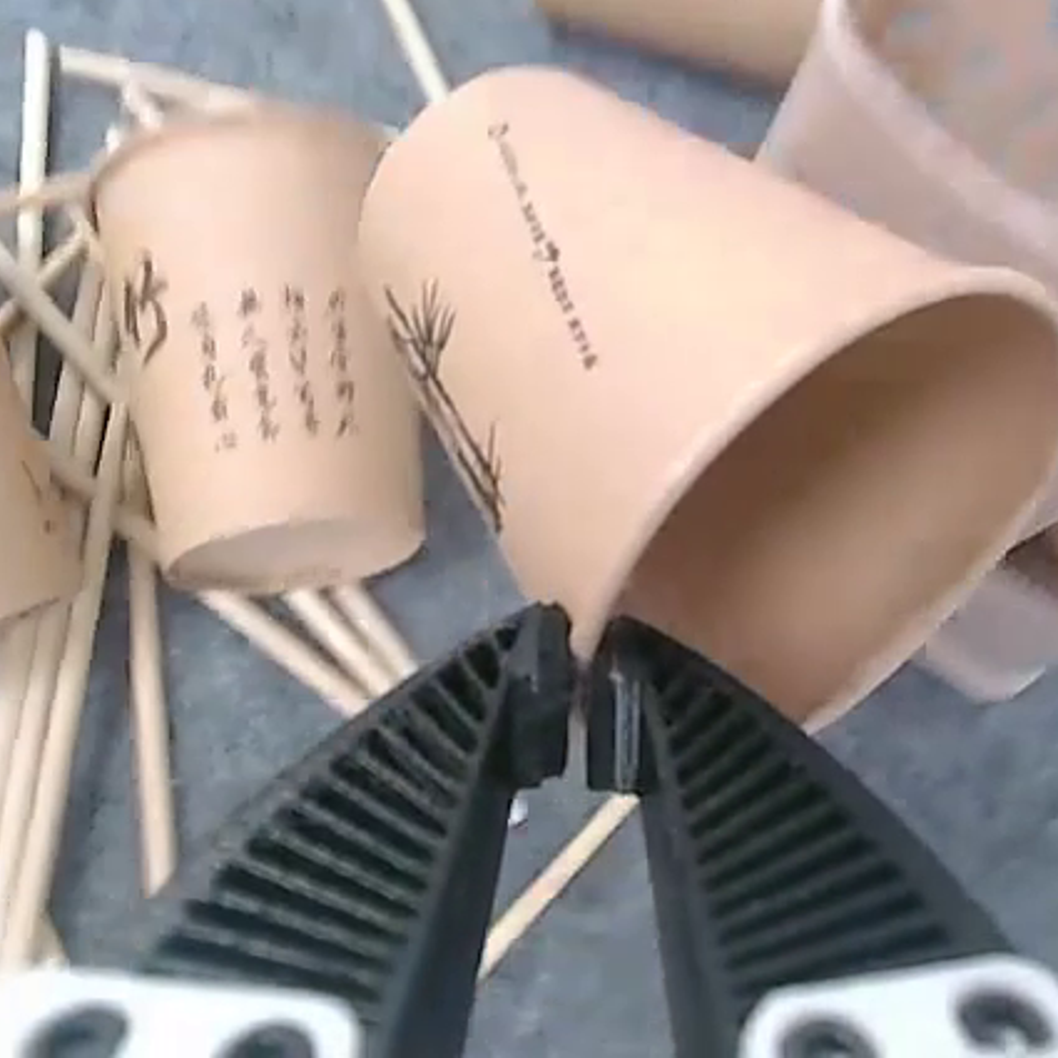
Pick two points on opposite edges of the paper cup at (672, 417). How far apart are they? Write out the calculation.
Real size ≈ 6.3 cm
Edges: (575, 637), (778, 179)
Size in the image = sqrt((778 - 575)^2 + (637 - 179)^2) = 501 px
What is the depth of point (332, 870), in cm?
9.0
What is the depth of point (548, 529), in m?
0.13
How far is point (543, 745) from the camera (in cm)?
11.6
